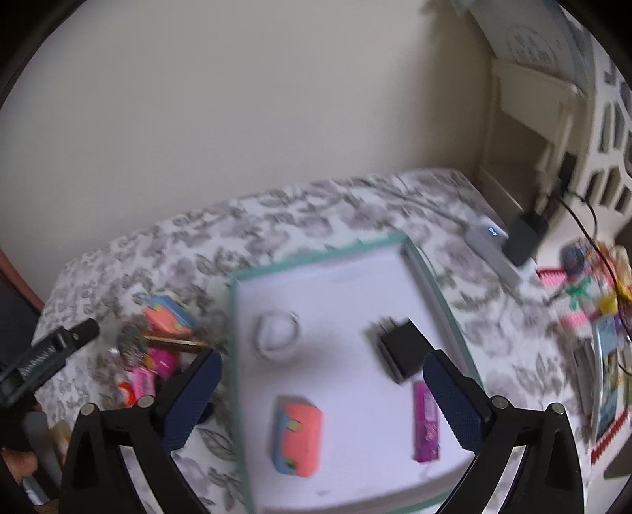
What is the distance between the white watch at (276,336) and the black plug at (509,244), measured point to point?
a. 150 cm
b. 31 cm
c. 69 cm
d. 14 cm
b.
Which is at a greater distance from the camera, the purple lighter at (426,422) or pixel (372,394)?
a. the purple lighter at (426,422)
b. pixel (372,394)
b.
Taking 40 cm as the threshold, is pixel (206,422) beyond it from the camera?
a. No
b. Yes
a.
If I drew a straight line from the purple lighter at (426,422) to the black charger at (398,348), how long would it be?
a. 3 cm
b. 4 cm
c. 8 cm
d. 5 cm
c.
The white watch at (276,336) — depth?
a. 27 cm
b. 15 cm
a.
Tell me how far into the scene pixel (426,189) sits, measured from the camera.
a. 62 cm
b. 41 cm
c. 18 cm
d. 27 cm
b.
